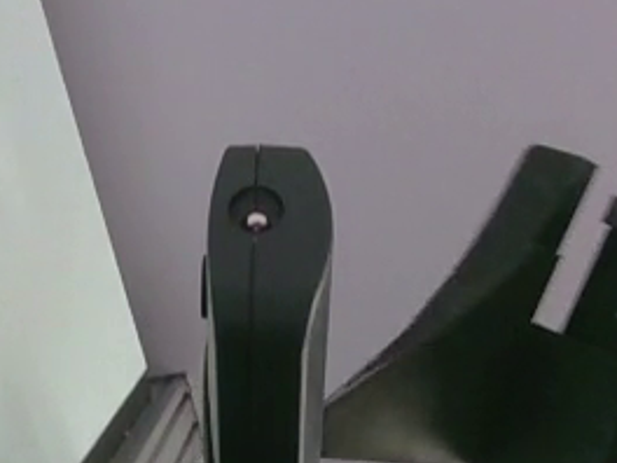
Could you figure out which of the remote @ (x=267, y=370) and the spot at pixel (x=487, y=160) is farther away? The spot at pixel (x=487, y=160) is more distant.
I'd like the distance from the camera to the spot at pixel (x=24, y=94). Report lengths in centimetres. Depth: 59.5 centimetres.
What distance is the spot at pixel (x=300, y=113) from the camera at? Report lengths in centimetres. I'd say 73.0 centimetres.
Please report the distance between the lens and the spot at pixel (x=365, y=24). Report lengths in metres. It's roughly 0.710 metres from the lens.
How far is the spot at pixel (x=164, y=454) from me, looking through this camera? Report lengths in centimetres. The spot at pixel (x=164, y=454) sits about 70.4 centimetres away.
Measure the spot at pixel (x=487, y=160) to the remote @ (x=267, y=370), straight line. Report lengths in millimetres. About 654 millimetres.
